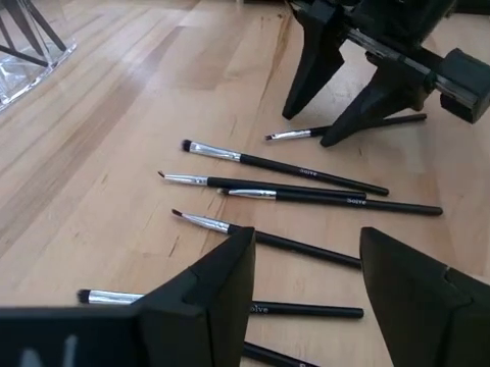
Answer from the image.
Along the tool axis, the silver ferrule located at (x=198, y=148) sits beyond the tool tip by 139 millimeters.
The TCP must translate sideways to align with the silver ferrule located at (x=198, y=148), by 69 millimeters left.
